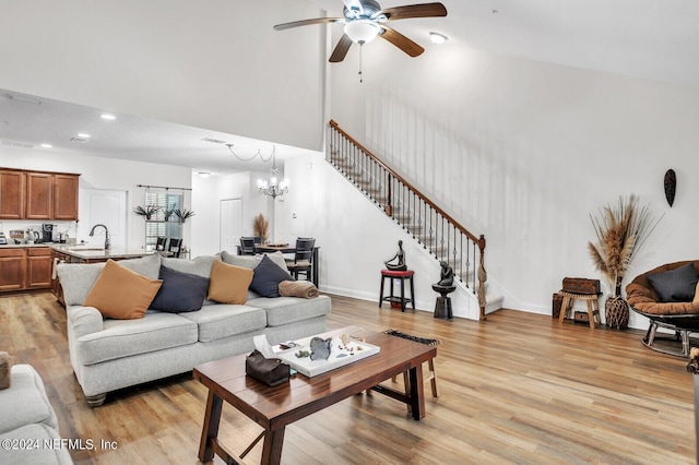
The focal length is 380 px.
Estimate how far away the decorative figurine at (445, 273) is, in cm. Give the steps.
Edges: (445, 261), (442, 286)
True size ≈ 36.0 cm
Apparent size = √((445 - 442)² + (286 - 261)²) = 25 px
Depth = focal length × true size / apparent size = 380 × 36.0 / 25 = 547.2 cm
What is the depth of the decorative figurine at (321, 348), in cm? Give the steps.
Edges: (318, 336), (318, 360)
True size ≈ 14.3 cm
Apparent size = 360 - 336 = 24 px
Depth = focal length × true size / apparent size = 380 × 14.3 / 24 = 226.4 cm
